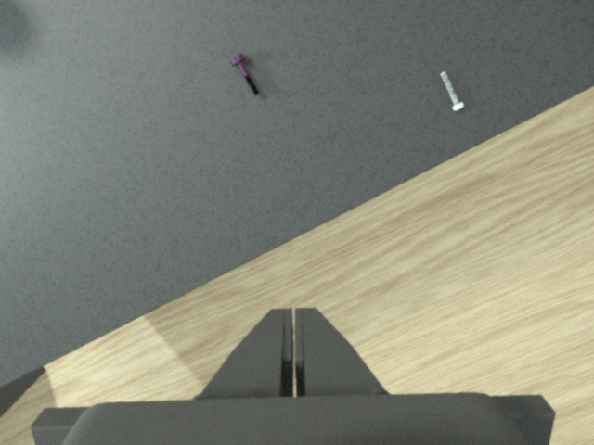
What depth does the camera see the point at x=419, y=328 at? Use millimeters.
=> 1318 millimetres
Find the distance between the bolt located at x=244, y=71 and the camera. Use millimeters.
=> 377 millimetres
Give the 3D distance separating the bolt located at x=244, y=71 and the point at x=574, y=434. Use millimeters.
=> 1719 millimetres
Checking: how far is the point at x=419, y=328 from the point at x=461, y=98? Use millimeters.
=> 1067 millimetres
